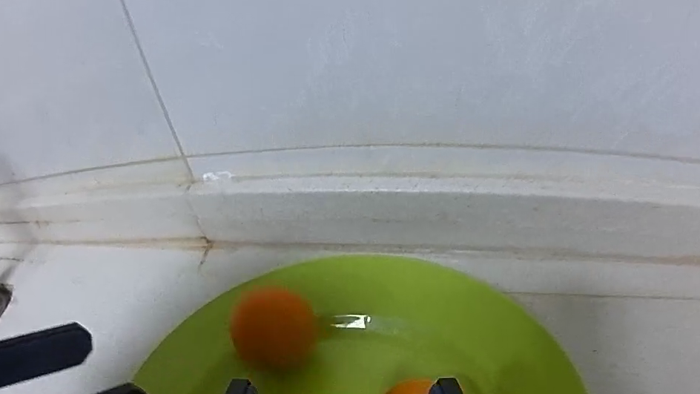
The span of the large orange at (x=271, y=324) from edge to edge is 42 mm.
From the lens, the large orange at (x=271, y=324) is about 206 mm away.
